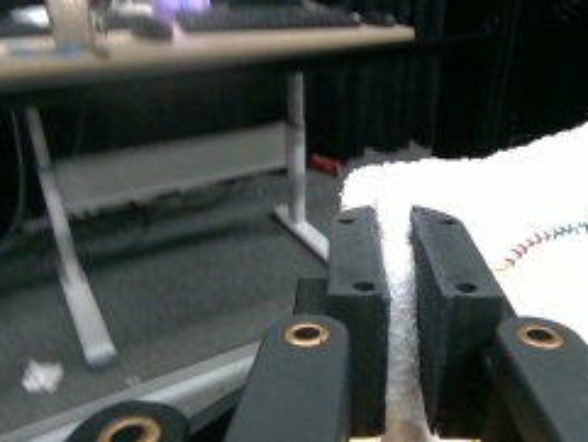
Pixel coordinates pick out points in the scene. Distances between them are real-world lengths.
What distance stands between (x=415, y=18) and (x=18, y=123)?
1628 millimetres

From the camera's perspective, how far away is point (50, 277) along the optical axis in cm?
167.0

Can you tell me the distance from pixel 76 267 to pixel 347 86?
1.30 m

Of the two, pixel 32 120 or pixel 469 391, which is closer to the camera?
pixel 469 391

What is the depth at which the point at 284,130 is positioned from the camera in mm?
1763

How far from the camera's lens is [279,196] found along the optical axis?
212.4 cm

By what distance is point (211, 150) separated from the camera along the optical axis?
1.66 metres

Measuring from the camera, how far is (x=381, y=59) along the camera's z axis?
1144 millimetres

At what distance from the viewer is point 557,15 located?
4.171 feet

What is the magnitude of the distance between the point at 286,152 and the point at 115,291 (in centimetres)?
68.6

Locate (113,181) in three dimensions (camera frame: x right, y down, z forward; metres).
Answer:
(-0.511, -0.111, 1.560)

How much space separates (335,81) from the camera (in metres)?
2.22

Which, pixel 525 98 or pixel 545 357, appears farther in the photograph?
pixel 525 98

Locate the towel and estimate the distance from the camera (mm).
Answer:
(577,284), 115 mm

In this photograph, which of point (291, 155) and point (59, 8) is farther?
point (291, 155)

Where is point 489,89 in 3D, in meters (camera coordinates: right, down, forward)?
(0.511, -0.345, 1.347)

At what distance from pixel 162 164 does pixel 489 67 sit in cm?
96.1

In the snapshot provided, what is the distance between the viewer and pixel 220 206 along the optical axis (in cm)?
204.4
